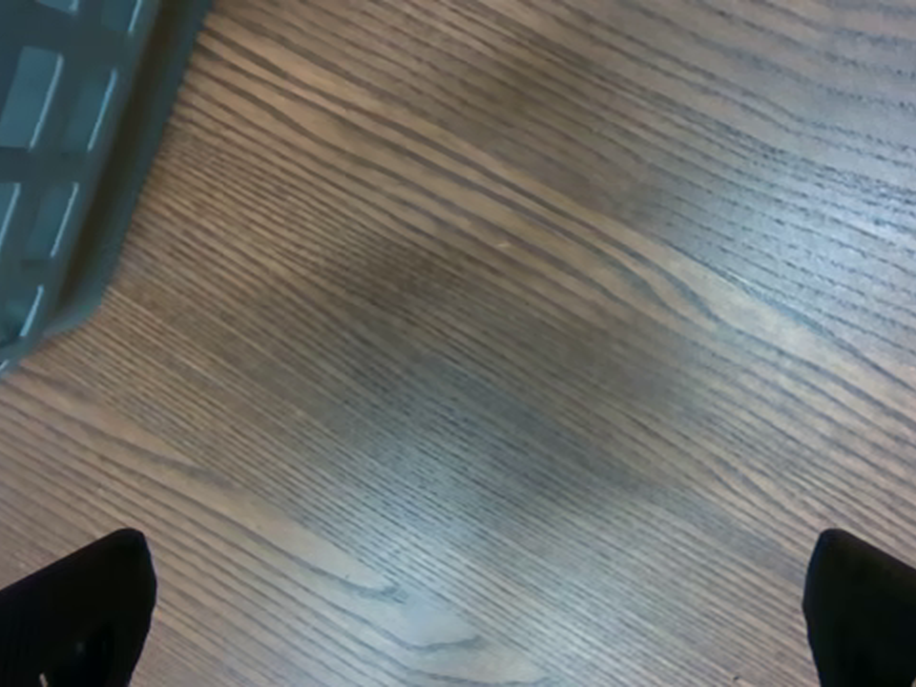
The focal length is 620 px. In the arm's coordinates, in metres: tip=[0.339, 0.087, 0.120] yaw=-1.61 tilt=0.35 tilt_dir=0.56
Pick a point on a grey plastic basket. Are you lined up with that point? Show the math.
Grey plastic basket: pixel (16, 88)
Spot straight below the gripper: (540, 381)
Offset right in the image ≈ -0.134 m
Offset up in the image ≈ 0.087 m
Image right, in the arm's axes = (cos(yaw), sin(yaw)) = (cos(-1.61), sin(-1.61)) = (-0.039, -0.999)
Image up, in the arm's axes = (-sin(yaw), cos(yaw)) = (0.999, -0.039)
Move = offset right * image right + offset up * image up = -0.134 * (-0.039, -0.999) + 0.087 * (0.999, -0.039) = (0.092, 0.130) m
Target = tip + move = (0.339, 0.087) + (0.092, 0.130) = (0.431, 0.217) m
Distance to move = sqrt(0.092^2 + 0.130^2) = 0.159 m
Lined up (within 0.02 m)? 0.159 >= 0.02, so no
